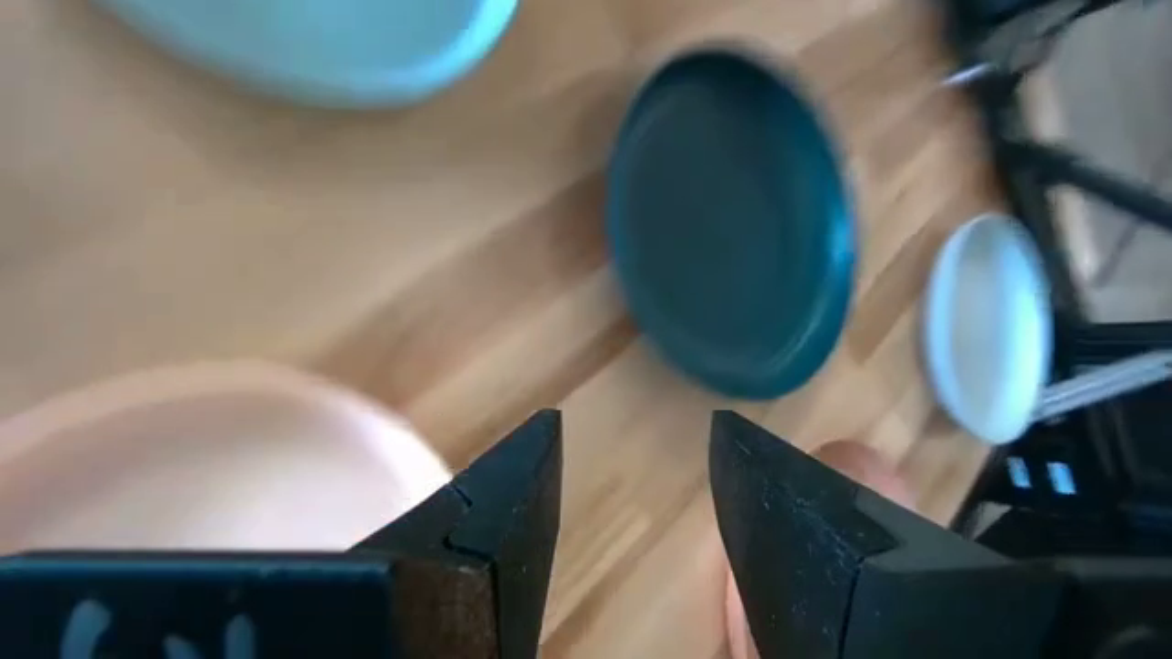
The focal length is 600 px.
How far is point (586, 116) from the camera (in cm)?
30.8
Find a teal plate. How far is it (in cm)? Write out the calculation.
Position in the image: (729, 211)
Endpoints: (685, 53), (777, 396)
Size in pixels = sqrt((777 - 685)**2 + (396 - 53)**2) = 355 px
Physical size ~ 19.7 cm
Distance from the camera = focal length * physical size / size in pixels = 600 * 19.7 / 355 = 33.3 cm
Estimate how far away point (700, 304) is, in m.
0.334
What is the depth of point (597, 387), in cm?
30.6
